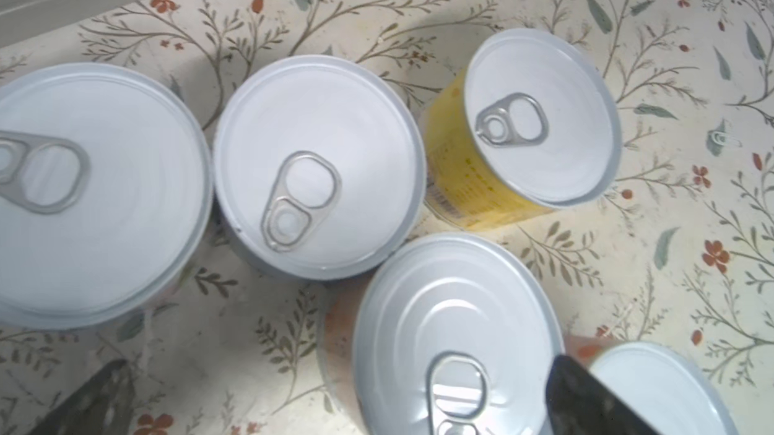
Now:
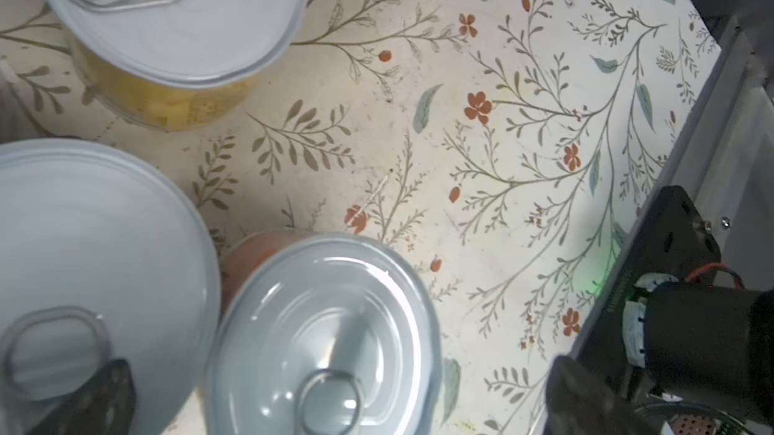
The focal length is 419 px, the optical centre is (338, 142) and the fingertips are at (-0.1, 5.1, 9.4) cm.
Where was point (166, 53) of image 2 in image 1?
[529, 178]
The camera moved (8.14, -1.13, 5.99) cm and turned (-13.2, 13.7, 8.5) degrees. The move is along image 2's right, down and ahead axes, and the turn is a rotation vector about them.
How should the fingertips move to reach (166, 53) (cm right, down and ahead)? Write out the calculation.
Same point in image 1: (529, 178)
Lens distortion: small
Corrected for the turn = (529, 178) rotated by (13.2, -13.7, -8.5) degrees = (416, 62)
Shift in x = 416 - 166 = 250 px
Pixels from centre = 416 - 338 = 78 px
Depth = (focal length * move right - pixels from centre * move ahead) / shift = (419 * 8.14 - 78 * 5.99) / 250 = (3410.66 - 467.22) / 250 = 2943.44 / 250 = 11.8 cm
Right of the camera = (x - centre x) * depth / focal length = (166 - 338) * 11.8 / 419 = -4.8 cm
Down from the camera = (y - centre y) * depth / focal length = (53 - 142) * 11.8 / 419 = -2.5 cm
From the fingertips = (right, down, depth) - fingertips = (-4.8, -2.5, 11.8) - (-0.1, 5.1, 9.4) = (-4.7, -7.6, 2.4) cm
If I closed now, would that point be between the fingertips? no
